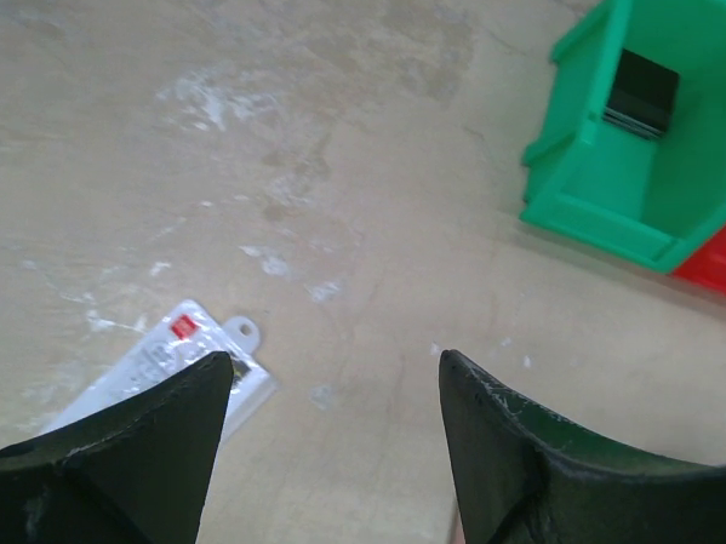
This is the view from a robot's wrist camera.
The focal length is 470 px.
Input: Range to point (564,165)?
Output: I'd estimate 29.1 cm.
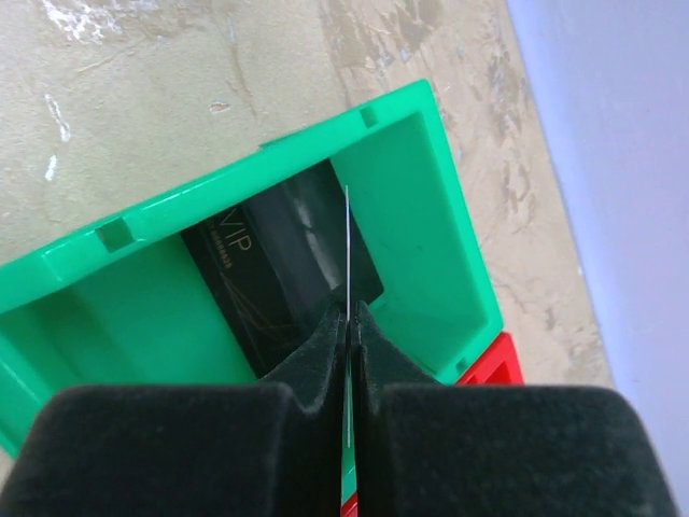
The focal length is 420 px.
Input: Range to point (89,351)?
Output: I'd estimate 16.2 cm.
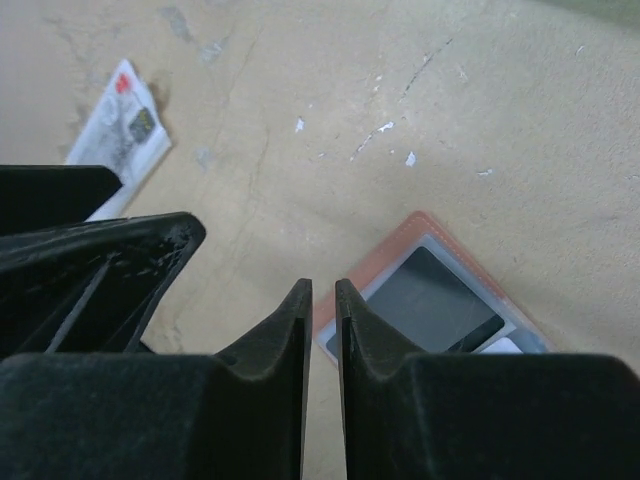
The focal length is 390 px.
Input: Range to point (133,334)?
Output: I'd estimate 12.9 cm.
